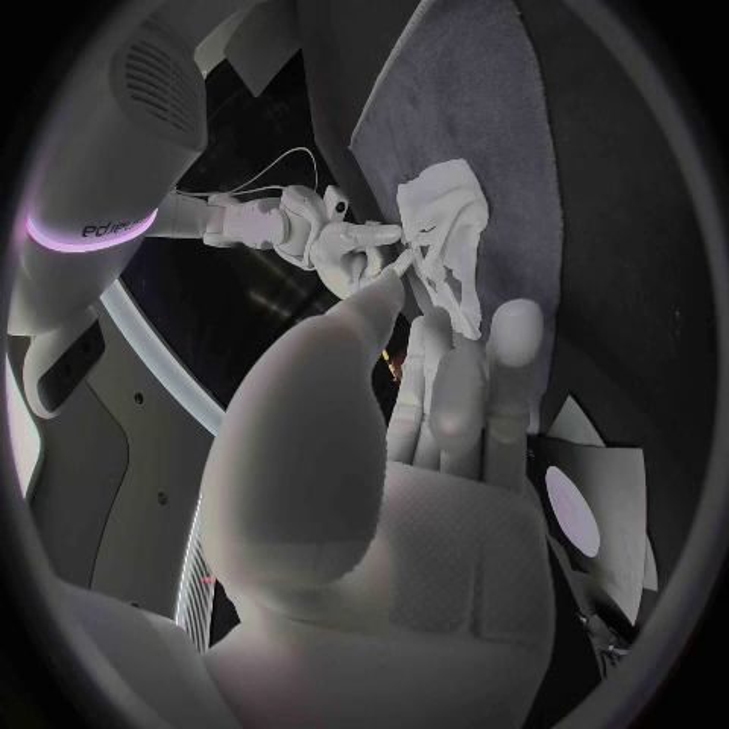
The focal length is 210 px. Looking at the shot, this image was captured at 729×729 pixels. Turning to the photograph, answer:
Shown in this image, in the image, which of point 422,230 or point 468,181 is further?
point 422,230

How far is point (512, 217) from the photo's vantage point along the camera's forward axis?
0.292 feet

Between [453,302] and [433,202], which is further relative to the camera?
[453,302]

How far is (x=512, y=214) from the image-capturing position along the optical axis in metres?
0.087

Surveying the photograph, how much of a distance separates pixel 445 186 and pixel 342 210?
20.4cm

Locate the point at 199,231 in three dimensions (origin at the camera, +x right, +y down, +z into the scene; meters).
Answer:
(-0.420, -0.275, 0.373)

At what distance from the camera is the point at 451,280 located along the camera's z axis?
219 millimetres

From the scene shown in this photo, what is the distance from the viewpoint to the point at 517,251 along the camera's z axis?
10.0cm

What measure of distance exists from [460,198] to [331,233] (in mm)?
181

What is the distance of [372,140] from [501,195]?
18.4 centimetres

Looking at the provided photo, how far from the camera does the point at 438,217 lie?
0.537ft

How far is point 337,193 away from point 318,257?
0.289ft

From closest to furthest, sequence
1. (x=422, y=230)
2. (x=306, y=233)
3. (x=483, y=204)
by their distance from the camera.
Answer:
(x=483, y=204)
(x=422, y=230)
(x=306, y=233)

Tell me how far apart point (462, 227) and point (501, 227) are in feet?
0.148

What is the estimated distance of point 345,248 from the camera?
25.8 cm

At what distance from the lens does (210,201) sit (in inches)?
14.08

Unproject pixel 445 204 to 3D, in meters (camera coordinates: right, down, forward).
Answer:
(0.065, -0.107, 0.140)

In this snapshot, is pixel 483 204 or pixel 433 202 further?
pixel 433 202

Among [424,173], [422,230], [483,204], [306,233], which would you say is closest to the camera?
[483,204]

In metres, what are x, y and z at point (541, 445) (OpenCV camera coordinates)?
(0.185, 0.066, 0.162)

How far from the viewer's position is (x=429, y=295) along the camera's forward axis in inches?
13.63

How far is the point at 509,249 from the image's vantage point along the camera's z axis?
10.6 centimetres

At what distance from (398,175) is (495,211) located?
13.8 centimetres
